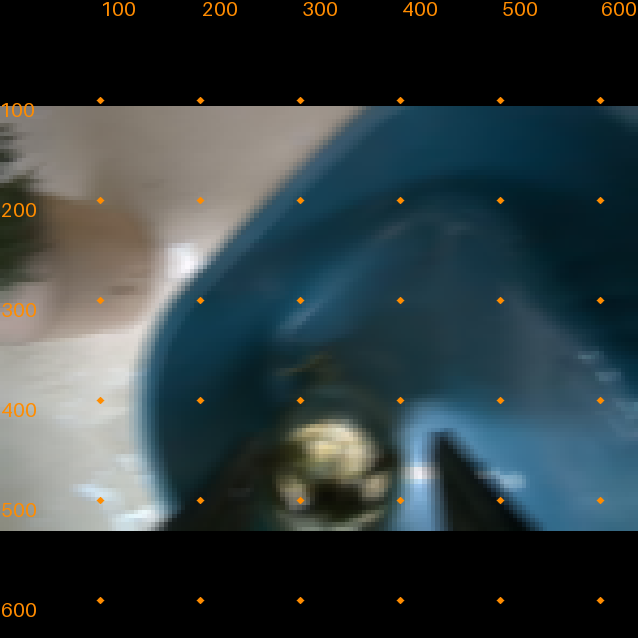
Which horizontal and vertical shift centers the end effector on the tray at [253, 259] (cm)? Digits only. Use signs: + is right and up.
(-3.0, 6.0)
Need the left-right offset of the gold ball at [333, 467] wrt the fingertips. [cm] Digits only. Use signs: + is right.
-0.4
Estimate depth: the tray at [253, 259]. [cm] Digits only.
8.6
